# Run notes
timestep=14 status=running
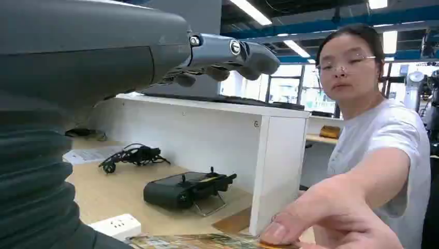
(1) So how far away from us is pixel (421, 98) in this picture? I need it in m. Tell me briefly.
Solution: 1.455m.
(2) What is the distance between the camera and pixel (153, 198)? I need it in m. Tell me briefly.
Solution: I'd say 0.461m.
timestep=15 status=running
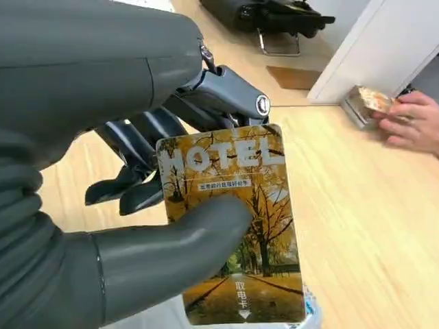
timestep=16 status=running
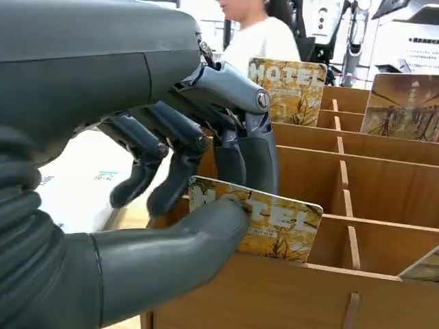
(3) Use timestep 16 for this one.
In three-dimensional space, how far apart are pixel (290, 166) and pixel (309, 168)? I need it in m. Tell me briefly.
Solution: Roughly 0.013m in a straight line.
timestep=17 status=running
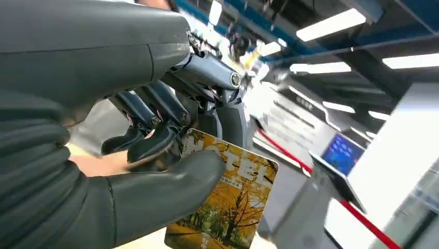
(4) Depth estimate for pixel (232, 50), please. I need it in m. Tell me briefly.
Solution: 1.935m from the camera.
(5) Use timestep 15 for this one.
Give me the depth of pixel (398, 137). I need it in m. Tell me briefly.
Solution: It's 0.418m away.
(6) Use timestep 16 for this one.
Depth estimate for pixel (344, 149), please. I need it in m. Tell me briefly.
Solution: Close to 0.209m.
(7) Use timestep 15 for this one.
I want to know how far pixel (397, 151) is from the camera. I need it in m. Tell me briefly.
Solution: It's about 0.420m away.
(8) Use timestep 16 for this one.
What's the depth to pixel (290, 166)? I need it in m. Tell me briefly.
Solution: Its depth is about 0.200m.
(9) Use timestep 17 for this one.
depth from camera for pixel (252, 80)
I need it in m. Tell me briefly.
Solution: 2.061m from the camera.
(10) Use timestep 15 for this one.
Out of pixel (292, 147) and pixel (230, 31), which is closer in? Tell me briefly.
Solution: Pixel (292, 147) is in front.
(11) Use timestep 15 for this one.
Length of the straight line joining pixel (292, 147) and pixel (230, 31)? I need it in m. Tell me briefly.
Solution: Estimated: 0.232m.
